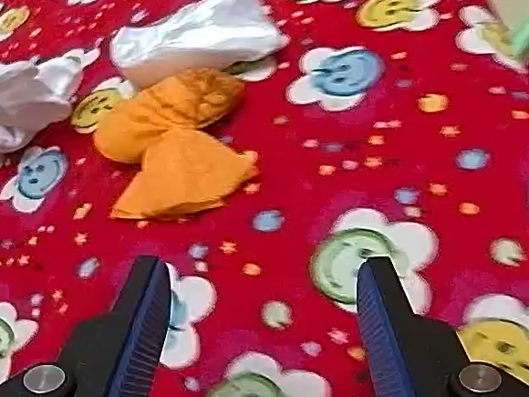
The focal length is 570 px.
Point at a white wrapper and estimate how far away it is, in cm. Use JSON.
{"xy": [223, 30], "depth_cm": 23.7}
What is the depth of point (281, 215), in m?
0.19
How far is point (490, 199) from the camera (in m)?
0.17
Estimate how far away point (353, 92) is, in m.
0.22
